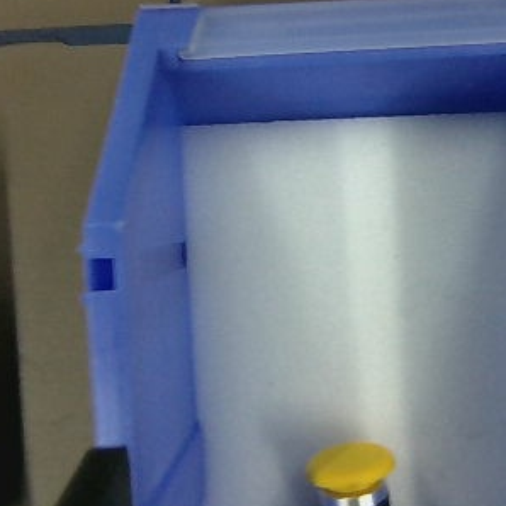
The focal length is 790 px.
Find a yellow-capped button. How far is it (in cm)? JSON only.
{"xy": [348, 471], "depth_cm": 33.9}
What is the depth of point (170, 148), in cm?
33.2
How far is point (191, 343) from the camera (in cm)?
35.1
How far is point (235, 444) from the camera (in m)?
0.355
